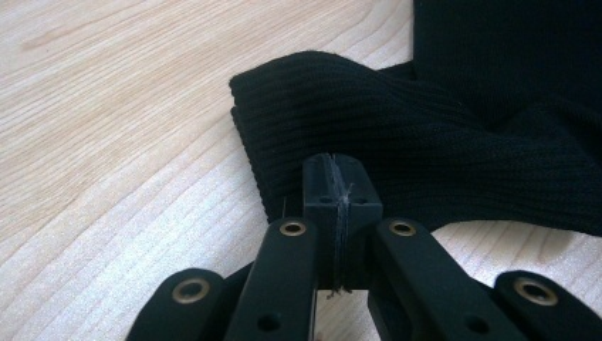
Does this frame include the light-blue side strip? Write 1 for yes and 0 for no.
0

